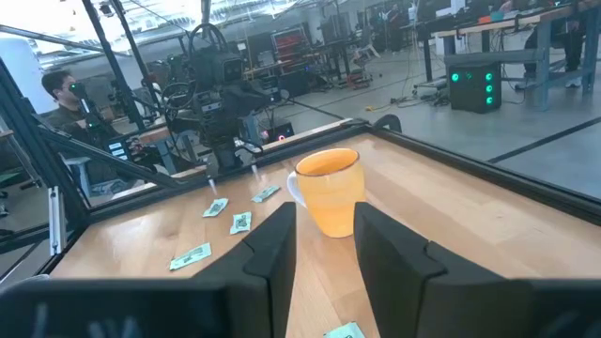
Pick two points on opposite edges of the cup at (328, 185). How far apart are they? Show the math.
Real span ≈ 12.3 cm
Edge pixels: (322, 150), (339, 237)
Span in pixels = √((339 − 322)² + (237 − 150)²) = 89 px
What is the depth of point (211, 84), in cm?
58.6
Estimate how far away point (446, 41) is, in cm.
363.4
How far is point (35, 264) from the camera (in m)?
0.57
